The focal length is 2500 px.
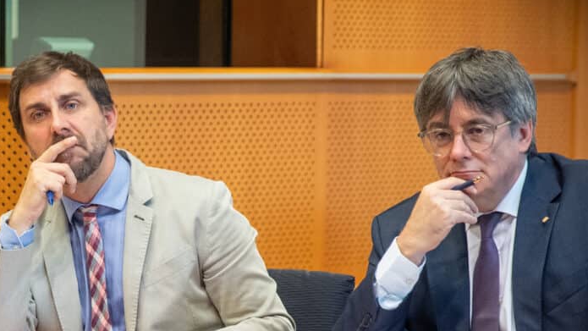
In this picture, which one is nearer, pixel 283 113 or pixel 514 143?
pixel 514 143

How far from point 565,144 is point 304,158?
2616 millimetres

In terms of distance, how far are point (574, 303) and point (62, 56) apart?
1593 mm

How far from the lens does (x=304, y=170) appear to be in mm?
9969

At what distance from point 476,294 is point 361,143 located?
16.2ft

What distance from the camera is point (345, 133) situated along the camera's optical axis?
10.3 m

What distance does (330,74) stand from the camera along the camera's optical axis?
33.0 feet

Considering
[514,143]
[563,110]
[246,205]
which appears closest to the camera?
[514,143]

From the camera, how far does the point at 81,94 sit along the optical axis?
6.13 m

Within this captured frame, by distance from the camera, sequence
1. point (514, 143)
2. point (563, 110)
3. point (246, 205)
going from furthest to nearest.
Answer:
point (563, 110) → point (246, 205) → point (514, 143)

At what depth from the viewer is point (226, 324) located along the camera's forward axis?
20.2 ft

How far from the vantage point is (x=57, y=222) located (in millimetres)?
6036

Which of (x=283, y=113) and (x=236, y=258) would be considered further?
(x=283, y=113)

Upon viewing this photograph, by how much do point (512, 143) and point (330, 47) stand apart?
4.79 meters

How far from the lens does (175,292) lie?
19.7 ft

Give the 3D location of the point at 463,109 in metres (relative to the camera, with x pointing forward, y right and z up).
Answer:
(5.46, 0.37, 0.12)

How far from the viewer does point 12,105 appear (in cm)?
630

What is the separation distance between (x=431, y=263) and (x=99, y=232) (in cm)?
87

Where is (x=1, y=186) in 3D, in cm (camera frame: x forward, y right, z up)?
(848, -99, -7)

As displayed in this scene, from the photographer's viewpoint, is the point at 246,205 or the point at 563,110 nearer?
the point at 246,205

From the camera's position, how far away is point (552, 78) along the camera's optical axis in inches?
473

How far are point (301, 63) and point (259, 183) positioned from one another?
0.85 meters

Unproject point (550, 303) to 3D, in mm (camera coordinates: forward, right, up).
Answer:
(5350, 548, -295)
